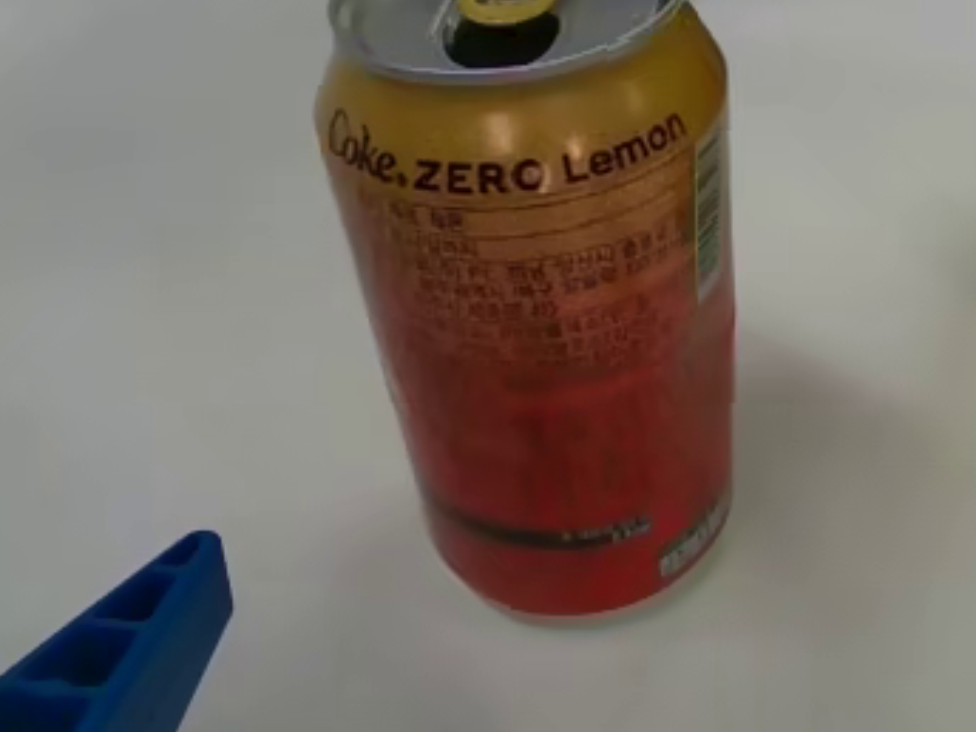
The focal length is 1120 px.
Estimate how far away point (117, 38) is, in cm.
45.3
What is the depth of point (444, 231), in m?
0.160
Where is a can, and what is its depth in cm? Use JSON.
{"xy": [531, 180], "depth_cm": 15.5}
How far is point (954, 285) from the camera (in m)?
0.303
